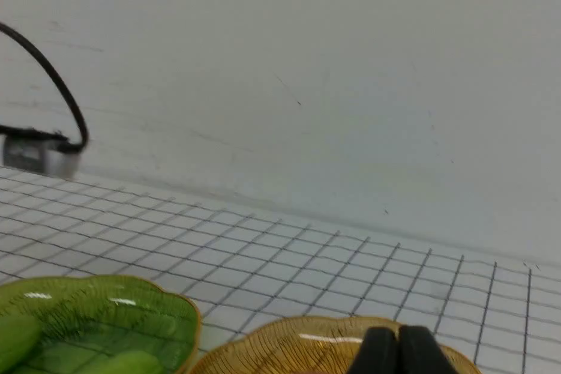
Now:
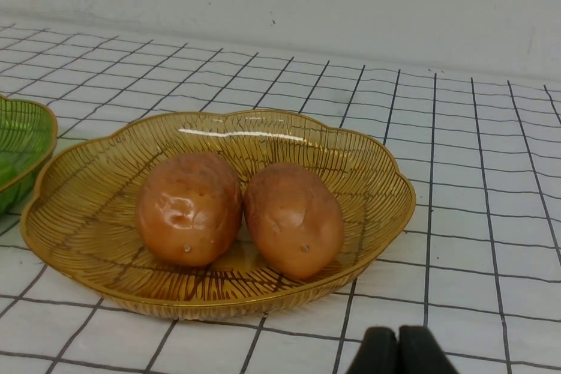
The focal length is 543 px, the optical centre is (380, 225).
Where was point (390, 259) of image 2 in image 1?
out of view
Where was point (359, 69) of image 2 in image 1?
[457, 260]
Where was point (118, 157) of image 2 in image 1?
[243, 353]
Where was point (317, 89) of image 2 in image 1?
[418, 281]
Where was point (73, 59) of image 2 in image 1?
[214, 237]
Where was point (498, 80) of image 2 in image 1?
out of view
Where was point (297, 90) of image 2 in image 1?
[401, 281]
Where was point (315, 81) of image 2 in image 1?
[417, 272]
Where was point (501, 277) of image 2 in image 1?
out of view
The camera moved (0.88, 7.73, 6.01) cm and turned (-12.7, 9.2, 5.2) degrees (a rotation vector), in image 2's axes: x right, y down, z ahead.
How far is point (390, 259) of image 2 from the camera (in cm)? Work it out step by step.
Match in image 1: out of view, so can't triangulate
Depth: about 38.8 cm
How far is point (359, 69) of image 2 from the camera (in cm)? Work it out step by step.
Match in image 1: (457, 260)
Lens distortion: small
Without the rotation = (457, 260) rotated by (12.7, -9.2, -5.2) degrees = (367, 136)
Parallax in y = 136 - 69 = 67 px
Pixels from centre = 136 - 225 = -89 px
Depth = (focal length * move down - pixels from centre * move ahead) / parallax = (543 * 7.73 - (-89) * 6.01) / 67 = (4197.39 - (-534.89)) / 67 = 4732.28 / 67 = 70.6 cm
